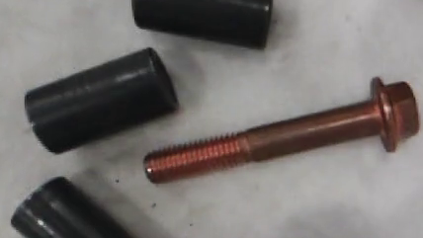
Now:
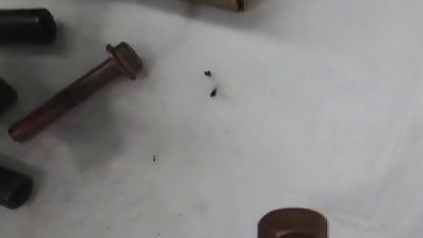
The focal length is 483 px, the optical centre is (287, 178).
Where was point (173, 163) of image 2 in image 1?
out of view
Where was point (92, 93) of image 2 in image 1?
[309, 146]
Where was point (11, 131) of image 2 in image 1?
[147, 161]
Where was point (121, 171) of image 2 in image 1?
out of view
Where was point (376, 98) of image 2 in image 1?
out of view
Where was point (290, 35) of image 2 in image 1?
out of view
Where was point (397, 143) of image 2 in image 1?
out of view
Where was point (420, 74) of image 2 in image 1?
out of view
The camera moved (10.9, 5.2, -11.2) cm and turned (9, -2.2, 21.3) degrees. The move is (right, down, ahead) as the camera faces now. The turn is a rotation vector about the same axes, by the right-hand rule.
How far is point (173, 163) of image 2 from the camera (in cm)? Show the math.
In image 1: out of view, so can't triangulate
Depth by eye ~ 24.5 cm
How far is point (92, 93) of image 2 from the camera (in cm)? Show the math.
In image 1: (309, 146)
Lens distortion: small
With the camera's turn undone = (309, 146) rotated by (-9, 2.2, -21.3) degrees = (328, 211)
Disparity in x = 328 - 92 = 236 px
Pixels from centre = 328 - 287 = 41 px
Depth = (focal length * move right - pixels from centre * move ahead) / disparity = (483 * 10.9 - 41 * (-11.2)) / 236 = (5264.7 - (-459.2)) / 236 = 5723.9 / 236 = 24.3 cm
